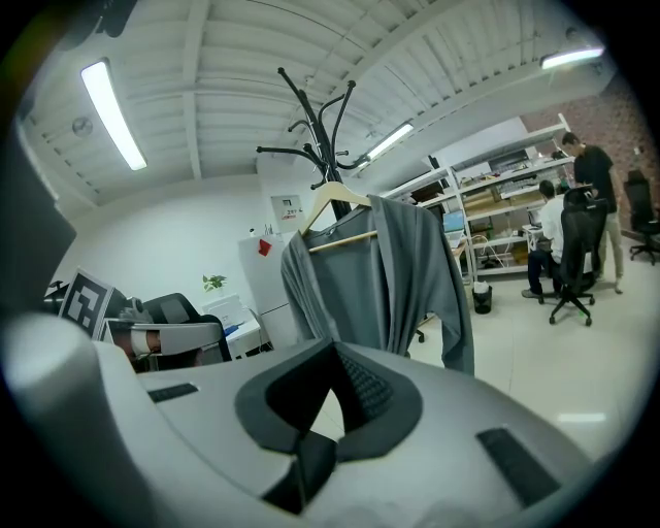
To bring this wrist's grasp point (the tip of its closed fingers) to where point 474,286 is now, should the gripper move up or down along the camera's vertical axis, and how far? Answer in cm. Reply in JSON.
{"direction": "down", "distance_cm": 21.4}

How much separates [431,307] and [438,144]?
12.662 ft

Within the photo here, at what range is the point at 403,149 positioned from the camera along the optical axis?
109.07 inches

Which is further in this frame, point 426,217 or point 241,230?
point 241,230

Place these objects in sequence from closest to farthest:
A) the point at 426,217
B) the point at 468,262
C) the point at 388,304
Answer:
the point at 426,217, the point at 388,304, the point at 468,262

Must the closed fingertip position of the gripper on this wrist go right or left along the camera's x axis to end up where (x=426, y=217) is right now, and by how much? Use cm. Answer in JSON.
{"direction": "right", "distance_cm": 19.4}

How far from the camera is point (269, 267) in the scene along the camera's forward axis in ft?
5.463

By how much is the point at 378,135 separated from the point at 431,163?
4.829 feet

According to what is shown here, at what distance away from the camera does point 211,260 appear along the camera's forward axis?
169.5 centimetres

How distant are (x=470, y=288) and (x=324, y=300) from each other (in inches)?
72.86

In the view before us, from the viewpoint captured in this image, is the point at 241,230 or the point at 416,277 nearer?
the point at 416,277

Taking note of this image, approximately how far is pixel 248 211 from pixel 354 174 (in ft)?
8.602

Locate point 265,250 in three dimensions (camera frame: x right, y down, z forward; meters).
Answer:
(-0.734, -0.127, 1.662)

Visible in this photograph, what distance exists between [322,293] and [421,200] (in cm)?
371.7

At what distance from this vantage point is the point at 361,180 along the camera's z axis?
3.680 m

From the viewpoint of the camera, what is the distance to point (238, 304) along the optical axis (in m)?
1.138

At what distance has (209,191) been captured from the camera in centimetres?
175.3

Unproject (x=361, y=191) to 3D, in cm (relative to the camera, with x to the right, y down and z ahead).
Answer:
(74.0, -171.6, 358.1)

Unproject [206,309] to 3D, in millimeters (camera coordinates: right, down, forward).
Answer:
(-949, 371, 975)

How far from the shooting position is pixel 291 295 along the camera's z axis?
0.476 m

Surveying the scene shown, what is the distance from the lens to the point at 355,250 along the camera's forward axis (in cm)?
38.2

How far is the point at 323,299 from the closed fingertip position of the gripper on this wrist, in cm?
30.2

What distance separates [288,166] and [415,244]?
2.743m

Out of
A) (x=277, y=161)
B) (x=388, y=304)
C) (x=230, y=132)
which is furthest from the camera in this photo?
(x=277, y=161)

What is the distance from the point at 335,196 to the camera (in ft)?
1.203

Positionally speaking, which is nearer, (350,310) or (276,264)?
(350,310)

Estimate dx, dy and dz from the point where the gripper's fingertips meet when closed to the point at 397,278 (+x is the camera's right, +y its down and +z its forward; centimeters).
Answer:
(13.7, -1.9, 18.4)
